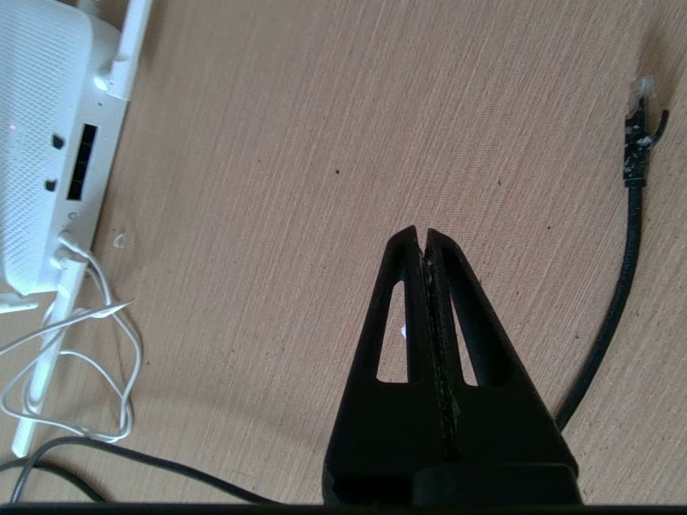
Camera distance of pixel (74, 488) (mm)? 384
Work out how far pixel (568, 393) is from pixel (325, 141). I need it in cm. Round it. 18
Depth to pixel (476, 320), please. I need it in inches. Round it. 4
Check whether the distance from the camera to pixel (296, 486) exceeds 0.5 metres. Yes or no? No.
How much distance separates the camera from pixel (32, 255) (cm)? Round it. 35
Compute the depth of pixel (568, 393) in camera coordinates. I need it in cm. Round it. 20
